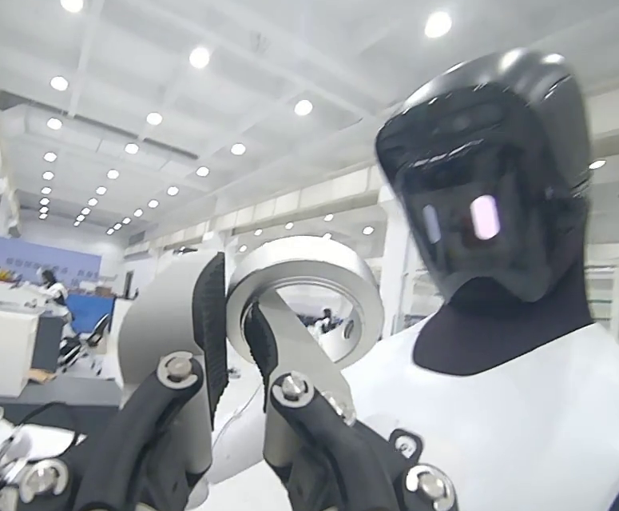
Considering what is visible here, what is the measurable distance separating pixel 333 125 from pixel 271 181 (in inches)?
80.53

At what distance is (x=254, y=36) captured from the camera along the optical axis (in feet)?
17.38

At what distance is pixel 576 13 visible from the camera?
4705 mm

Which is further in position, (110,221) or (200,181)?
(200,181)

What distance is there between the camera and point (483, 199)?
1.198 feet

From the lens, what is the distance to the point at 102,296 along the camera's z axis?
643.3 centimetres

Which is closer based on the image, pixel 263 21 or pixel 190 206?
pixel 263 21

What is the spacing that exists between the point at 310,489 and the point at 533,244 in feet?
1.14

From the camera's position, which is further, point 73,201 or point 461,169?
point 73,201

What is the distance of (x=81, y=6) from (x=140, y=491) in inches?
255.87

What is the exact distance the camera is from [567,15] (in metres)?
4.75

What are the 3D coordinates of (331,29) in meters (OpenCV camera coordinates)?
(0.263, -2.882, 5.204)

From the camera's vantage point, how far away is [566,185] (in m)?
0.35

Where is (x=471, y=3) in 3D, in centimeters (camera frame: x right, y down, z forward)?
(179.2, -280.2, 473.0)

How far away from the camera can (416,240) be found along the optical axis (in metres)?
0.44

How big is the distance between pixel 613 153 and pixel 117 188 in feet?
26.67

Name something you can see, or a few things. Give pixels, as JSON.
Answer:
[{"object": "large metal ring", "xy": [331, 270]}]

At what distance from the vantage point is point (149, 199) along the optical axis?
316.13 inches
